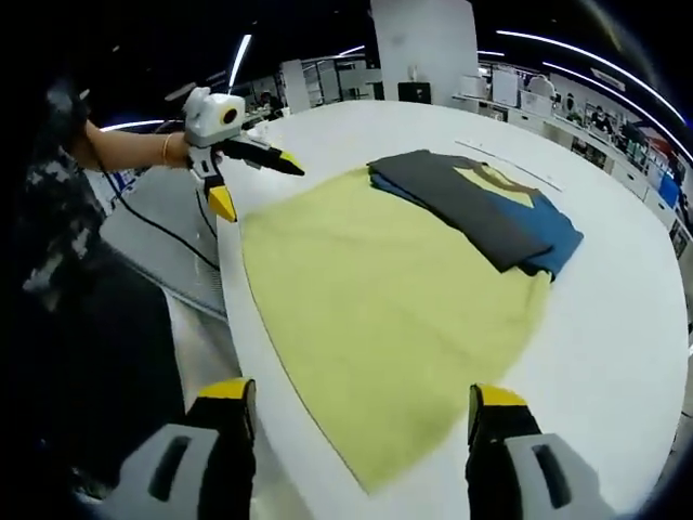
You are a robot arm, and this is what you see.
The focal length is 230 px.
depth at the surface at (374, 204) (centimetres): 29.3
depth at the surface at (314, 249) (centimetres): 25.2
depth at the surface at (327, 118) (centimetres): 88.3
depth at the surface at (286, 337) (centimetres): 18.4
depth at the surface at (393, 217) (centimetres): 26.9
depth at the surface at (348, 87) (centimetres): 464.5
